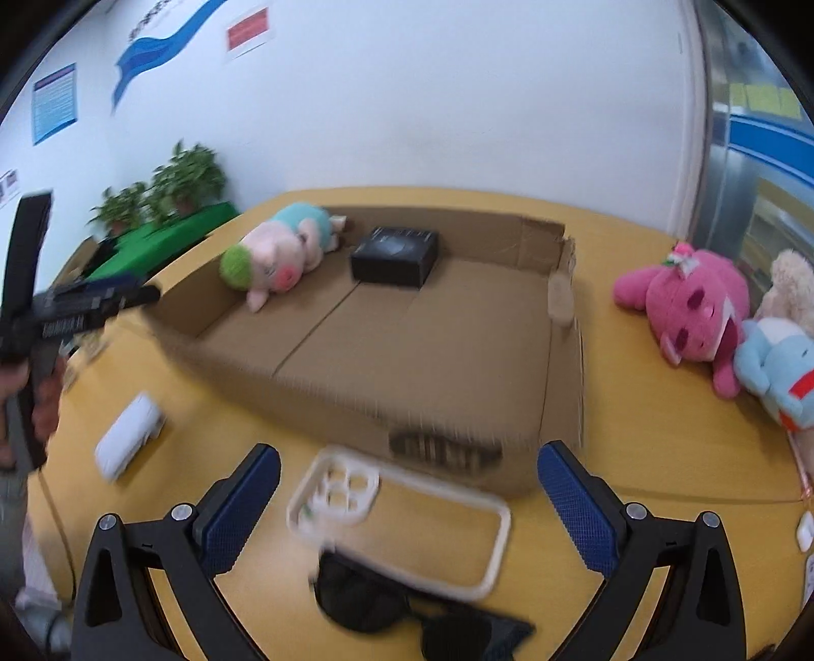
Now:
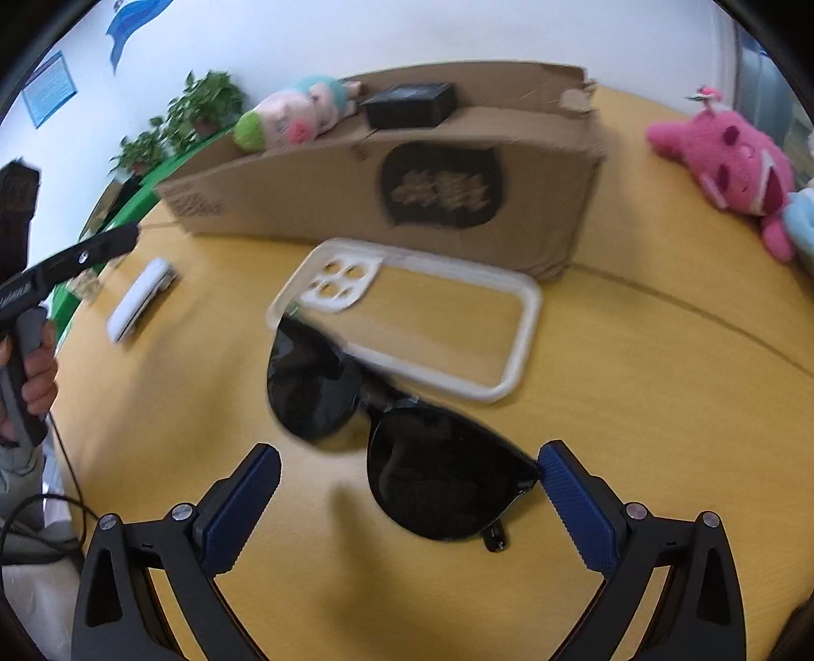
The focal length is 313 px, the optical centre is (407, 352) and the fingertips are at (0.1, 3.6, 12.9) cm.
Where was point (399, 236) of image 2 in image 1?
[395, 455]
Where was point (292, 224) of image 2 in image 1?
[288, 414]
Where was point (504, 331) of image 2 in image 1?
[485, 544]
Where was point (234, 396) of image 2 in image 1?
[255, 578]
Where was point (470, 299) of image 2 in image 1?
[457, 519]
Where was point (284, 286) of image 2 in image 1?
[296, 491]
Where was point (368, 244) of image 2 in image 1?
[364, 456]
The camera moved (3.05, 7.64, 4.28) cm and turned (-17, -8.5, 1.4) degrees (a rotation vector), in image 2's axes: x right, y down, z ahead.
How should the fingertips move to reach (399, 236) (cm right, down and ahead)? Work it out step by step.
Same point in image 1: (395, 455)
Lens distortion: too large to triangulate
Depth by eye ~ 17.8 cm
Right of the camera ~ -0.5 cm
Down from the camera ~ -7.0 cm
From the fingertips = (right, down, depth) - fingertips = (-0.5, -7.0, 17.8) - (0.1, 3.6, 12.9) = (-0.6, -10.6, 4.9) cm
Between the fingers? no
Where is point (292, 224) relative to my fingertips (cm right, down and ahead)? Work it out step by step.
Same point in image 1: (288, 414)
Lens distortion: too large to triangulate
Depth by eye ~ 20.9 cm
Right of the camera ~ -8.6 cm
Down from the camera ~ -9.6 cm
From the fingertips = (right, down, depth) - fingertips = (-8.6, -9.6, 20.9) - (0.1, 3.6, 12.9) = (-8.7, -13.2, 8.0) cm
Between the fingers? no
